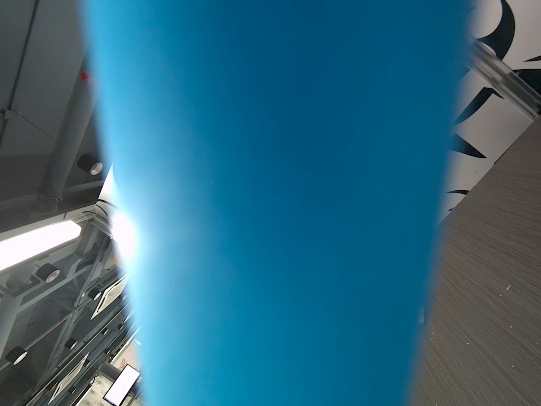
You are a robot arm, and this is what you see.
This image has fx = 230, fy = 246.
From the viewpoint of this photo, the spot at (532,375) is thirty-three centimetres away.
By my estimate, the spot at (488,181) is fifty-eight centimetres from the camera.
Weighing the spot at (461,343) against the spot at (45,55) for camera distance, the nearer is the spot at (461,343).
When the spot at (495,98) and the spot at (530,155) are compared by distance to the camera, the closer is the spot at (530,155).
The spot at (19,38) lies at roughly one hundred seventy-nine centimetres from the camera.
